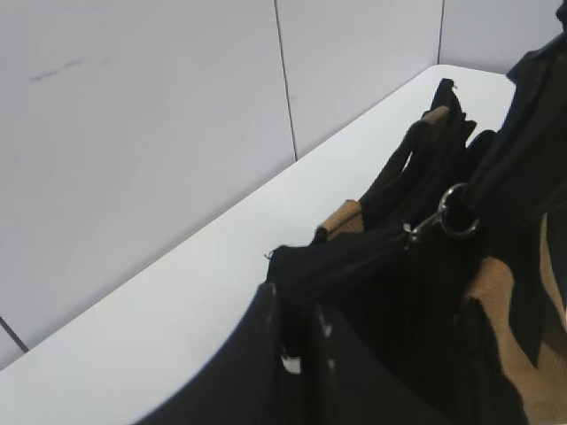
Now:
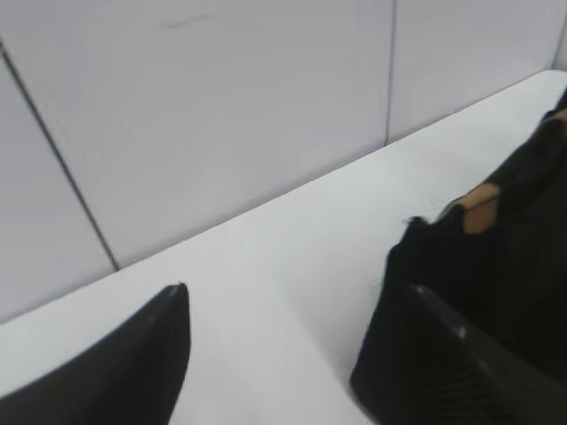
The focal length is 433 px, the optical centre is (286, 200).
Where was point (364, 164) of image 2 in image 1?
[276, 183]
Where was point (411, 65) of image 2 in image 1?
[302, 81]
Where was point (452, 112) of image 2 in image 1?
[353, 118]
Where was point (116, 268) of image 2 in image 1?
[24, 350]
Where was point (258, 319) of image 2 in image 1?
[186, 369]
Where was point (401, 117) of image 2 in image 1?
[305, 131]
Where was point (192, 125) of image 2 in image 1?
[81, 177]
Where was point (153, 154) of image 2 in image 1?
[42, 216]
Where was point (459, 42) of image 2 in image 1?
[344, 53]
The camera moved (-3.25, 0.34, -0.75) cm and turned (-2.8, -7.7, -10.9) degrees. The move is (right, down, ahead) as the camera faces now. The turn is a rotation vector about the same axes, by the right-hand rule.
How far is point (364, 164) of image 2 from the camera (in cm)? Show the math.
Match in image 1: (276, 183)
Lens distortion: small
Corrected for the turn = (276, 183) rotated by (2.8, 7.7, 10.9) degrees = (340, 166)
Shift in x = 340 - 364 = -24 px
Pixels from centre = 340 - 286 = 54 px
Depth = (focal length * move right - pixels from centre * move ahead) / shift = (433 * (-3.25) - 54 * (-0.75)) / (-24) = (-1407.25 - (-40.5)) / (-24) = -1366.75 / (-24) = 56.9 cm
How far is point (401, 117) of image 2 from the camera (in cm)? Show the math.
Match in image 1: (305, 131)
Lens distortion: small
Corrected for the turn = (305, 131) rotated by (2.8, 7.7, 10.9) degrees = (379, 118)
Shift in x = 379 - 401 = -22 px
Pixels from centre = 379 - 286 = 93 px
Depth = (focal length * move right - pixels from centre * move ahead) / shift = (433 * (-3.25) - 93 * (-0.75)) / (-22) = (-1407.25 - (-69.75)) / (-22) = -1337.5 / (-22) = 60.8 cm
